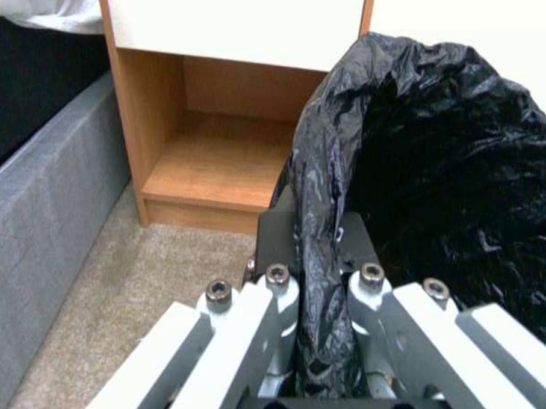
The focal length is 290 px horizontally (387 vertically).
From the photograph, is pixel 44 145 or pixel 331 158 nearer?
pixel 331 158

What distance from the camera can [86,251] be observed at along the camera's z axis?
1.764 ft

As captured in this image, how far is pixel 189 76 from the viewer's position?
77.0 cm

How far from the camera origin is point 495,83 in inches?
6.06

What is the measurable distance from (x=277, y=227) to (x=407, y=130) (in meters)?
0.097

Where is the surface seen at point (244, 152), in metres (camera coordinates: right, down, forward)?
(-0.067, -0.092, 0.692)

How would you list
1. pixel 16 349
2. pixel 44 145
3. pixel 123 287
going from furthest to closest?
pixel 123 287 → pixel 44 145 → pixel 16 349

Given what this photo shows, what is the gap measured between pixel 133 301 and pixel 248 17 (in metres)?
0.393

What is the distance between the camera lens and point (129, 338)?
461 millimetres

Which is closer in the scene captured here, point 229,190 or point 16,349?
point 16,349

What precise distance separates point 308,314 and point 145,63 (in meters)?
0.562

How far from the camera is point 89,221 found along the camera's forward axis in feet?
1.789

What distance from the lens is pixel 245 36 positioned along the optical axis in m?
0.430

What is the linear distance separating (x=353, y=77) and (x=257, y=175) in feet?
1.698

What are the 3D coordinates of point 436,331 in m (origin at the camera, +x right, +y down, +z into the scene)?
(0.040, 0.023, 0.070)

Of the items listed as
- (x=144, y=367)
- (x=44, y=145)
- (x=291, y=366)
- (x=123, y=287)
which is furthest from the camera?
(x=123, y=287)

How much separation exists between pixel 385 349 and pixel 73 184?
54.5 cm

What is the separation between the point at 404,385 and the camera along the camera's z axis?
0.265 ft

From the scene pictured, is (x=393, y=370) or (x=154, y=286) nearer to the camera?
(x=393, y=370)

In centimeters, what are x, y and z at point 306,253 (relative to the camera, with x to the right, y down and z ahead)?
(1.1, 1.2, 10.0)

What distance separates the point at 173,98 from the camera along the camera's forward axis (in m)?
0.705

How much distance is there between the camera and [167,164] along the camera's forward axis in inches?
25.15

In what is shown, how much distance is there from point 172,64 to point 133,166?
230mm
